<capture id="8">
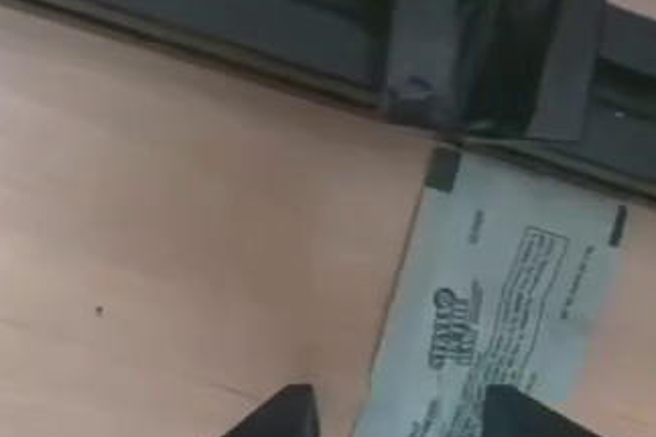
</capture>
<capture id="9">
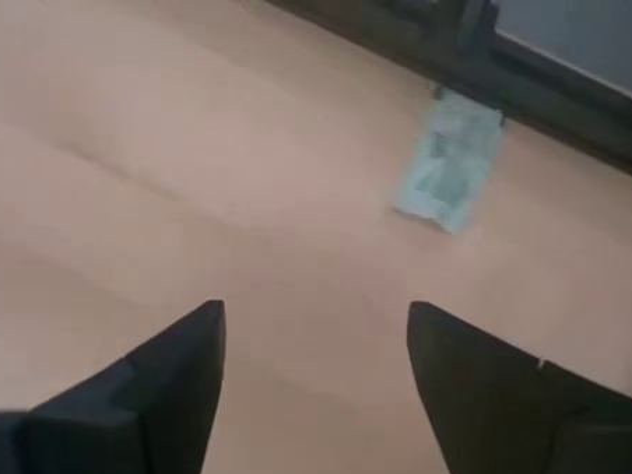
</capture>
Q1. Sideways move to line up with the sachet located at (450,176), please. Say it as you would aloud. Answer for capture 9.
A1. seven centimetres right

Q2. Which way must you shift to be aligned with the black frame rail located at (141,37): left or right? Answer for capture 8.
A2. left

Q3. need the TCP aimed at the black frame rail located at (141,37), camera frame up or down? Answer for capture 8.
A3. up

